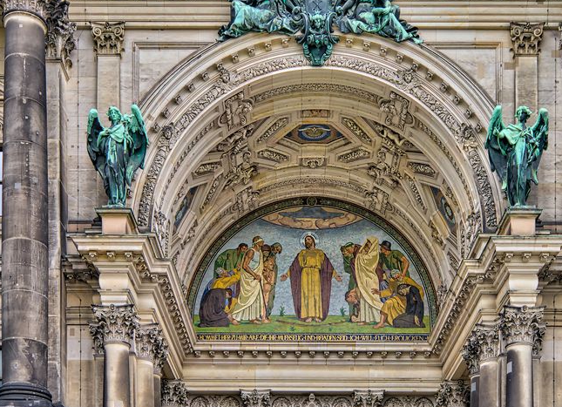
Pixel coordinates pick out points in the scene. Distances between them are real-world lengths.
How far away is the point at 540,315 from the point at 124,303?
8149 millimetres

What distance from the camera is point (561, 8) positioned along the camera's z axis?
1266 inches

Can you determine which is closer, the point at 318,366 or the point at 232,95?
the point at 232,95

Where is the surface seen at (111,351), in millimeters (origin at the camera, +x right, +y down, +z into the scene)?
(-3295, 2889, 29984)

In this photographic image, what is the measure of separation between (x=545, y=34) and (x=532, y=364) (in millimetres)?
7082

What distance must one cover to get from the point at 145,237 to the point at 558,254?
8129mm

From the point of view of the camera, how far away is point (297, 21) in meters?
32.2

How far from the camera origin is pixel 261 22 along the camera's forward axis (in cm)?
3216

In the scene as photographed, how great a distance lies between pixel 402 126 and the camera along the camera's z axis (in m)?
34.0

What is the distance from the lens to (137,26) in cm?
3244

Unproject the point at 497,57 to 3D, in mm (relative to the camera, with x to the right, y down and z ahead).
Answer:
(4558, -3089, 32306)

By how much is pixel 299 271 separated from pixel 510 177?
34.5 ft

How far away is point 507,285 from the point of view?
30.0 metres

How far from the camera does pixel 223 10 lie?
3252cm

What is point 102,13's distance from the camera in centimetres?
3249

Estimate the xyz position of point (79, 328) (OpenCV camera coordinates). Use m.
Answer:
(-4.05, 2.51, 31.01)

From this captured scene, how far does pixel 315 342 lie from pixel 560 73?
401 inches

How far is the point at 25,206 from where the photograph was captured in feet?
94.0

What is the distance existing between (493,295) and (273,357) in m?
8.69

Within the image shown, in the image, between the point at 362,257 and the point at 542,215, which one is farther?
the point at 362,257

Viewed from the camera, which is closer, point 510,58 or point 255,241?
point 510,58
